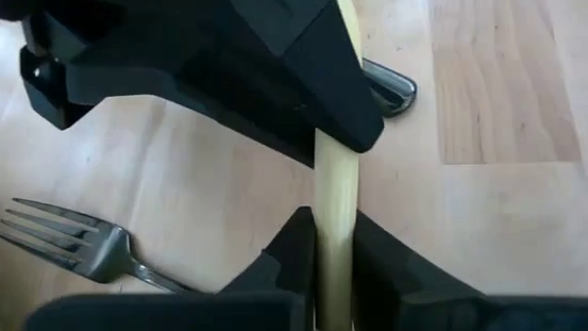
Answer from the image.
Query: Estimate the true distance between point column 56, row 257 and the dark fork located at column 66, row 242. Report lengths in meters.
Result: 0.009m
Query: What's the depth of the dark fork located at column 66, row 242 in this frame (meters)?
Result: 0.173m
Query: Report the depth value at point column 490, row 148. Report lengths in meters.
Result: 0.125m
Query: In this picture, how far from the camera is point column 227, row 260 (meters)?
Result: 0.143m
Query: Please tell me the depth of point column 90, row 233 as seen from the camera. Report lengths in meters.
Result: 0.169m
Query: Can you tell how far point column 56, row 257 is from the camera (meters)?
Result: 0.172m
